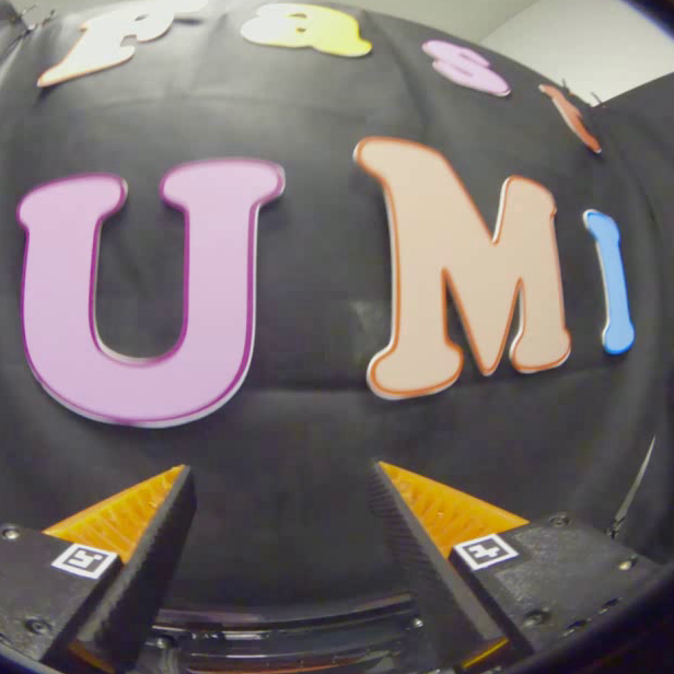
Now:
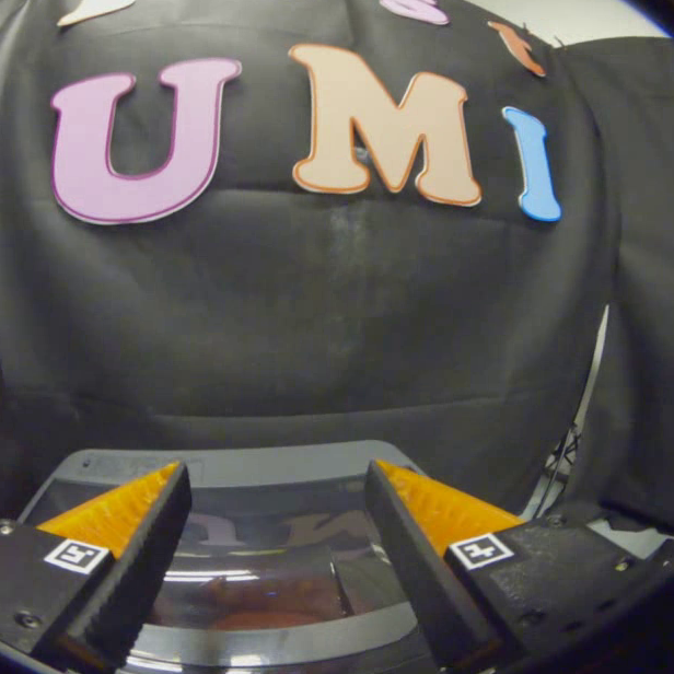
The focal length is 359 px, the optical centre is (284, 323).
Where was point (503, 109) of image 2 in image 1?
[585, 215]
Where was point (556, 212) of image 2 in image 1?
[630, 337]
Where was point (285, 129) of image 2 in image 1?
[348, 288]
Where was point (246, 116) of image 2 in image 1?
[292, 267]
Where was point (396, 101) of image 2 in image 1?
[490, 230]
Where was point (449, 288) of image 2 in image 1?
[532, 469]
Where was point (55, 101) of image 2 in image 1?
[22, 212]
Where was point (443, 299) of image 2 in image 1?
[525, 482]
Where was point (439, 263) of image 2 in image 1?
[526, 444]
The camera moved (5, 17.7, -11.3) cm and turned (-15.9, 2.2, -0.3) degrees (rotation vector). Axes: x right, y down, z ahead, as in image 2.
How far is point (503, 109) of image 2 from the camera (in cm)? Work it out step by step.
In image 1: (585, 215)
Lens distortion: too large to triangulate
Estimated depth ≈ 48.4 cm
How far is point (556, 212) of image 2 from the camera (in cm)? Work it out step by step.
In image 1: (630, 337)
Lens distortion: too large to triangulate
Estimated depth ≈ 54.0 cm
